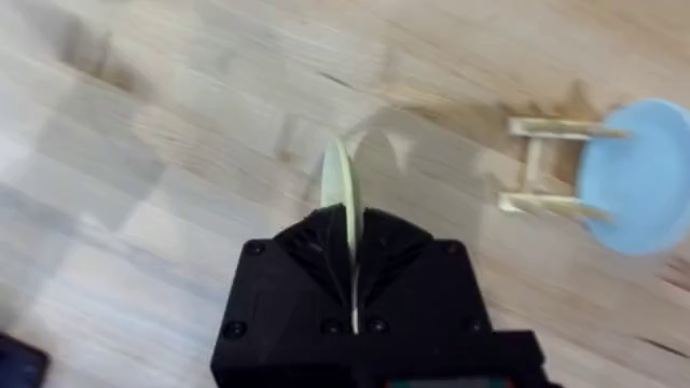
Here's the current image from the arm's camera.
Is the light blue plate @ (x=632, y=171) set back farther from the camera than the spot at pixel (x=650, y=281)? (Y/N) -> N.
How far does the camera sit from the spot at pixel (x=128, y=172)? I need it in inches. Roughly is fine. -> About 15 inches.
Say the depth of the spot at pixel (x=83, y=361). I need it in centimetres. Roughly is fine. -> About 41 centimetres.
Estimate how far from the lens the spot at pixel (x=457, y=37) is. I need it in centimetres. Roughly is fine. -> About 35 centimetres.
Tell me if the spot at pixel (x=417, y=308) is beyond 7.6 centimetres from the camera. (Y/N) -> Y.
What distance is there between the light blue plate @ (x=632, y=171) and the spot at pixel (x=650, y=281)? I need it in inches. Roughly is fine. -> About 6 inches.
